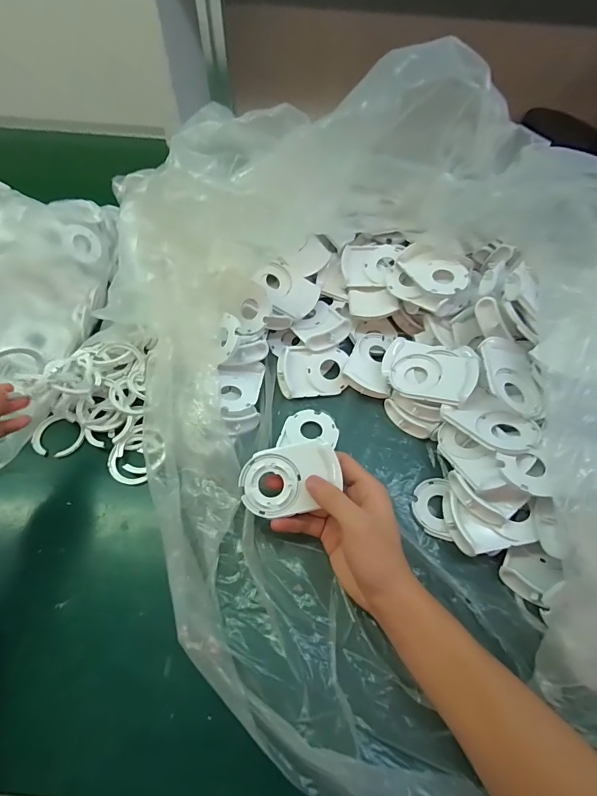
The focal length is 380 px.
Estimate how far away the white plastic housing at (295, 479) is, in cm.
32.4
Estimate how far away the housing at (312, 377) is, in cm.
43.2
